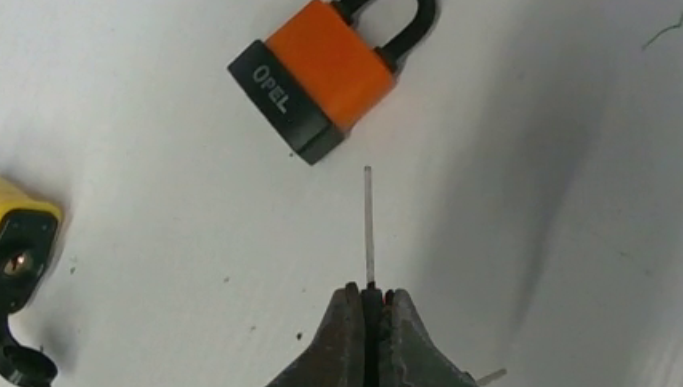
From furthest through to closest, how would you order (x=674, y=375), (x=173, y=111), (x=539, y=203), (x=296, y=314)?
(x=173, y=111) > (x=296, y=314) > (x=539, y=203) > (x=674, y=375)

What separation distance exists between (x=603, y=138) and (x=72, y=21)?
222 millimetres

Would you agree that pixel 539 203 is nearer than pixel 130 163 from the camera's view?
Yes

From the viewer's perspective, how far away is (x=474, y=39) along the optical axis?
0.24 m

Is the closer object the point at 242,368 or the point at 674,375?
the point at 674,375

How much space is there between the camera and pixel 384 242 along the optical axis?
237 millimetres

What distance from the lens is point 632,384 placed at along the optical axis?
0.20 meters

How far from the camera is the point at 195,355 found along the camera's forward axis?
10.06 inches

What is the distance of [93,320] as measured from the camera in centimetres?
27.4

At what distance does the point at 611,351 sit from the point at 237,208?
5.48 inches

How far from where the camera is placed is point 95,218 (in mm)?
282

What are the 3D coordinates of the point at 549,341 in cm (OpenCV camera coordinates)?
(6.6, 4.7, 21.2)

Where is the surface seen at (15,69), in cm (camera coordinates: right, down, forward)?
(-14.1, -5.3, 31.0)

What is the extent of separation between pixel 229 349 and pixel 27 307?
9.4 cm

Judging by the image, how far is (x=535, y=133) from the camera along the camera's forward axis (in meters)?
0.23

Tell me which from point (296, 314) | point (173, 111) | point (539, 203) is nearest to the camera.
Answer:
point (539, 203)

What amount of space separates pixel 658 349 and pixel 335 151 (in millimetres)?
125

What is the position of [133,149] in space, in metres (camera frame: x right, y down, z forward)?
(-0.082, -0.017, 0.281)

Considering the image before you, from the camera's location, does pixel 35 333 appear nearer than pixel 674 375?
No

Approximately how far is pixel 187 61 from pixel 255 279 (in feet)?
0.30

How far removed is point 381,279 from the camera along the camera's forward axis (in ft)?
0.77

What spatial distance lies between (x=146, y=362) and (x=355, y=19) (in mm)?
149

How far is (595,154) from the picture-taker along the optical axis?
0.22 metres
